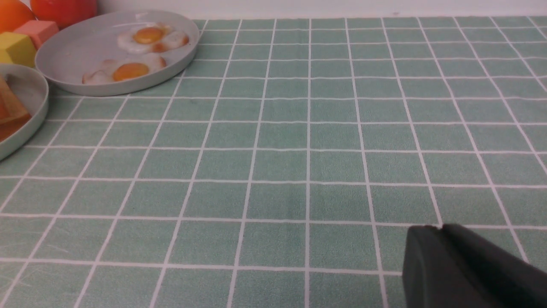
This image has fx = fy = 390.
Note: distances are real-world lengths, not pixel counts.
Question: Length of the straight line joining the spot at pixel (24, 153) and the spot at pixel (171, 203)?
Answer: Approximately 16.2 centimeters.

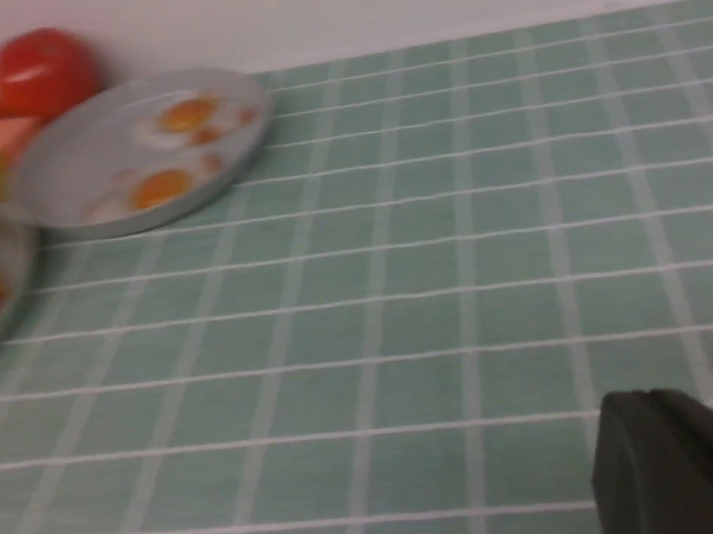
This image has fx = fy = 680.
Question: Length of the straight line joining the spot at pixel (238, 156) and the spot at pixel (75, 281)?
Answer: Approximately 12.9 centimeters.

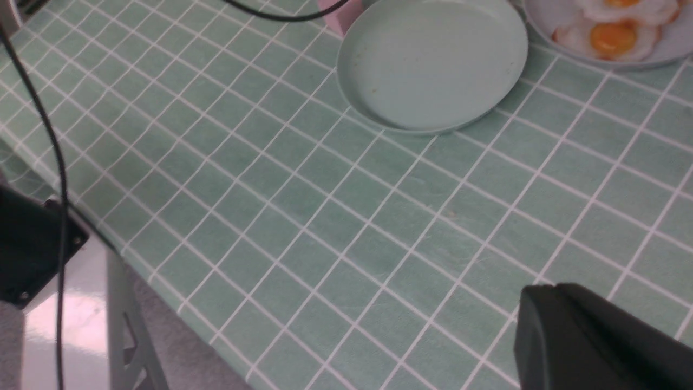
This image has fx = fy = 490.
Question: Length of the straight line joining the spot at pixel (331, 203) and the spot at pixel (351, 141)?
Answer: Approximately 7.0 centimeters.

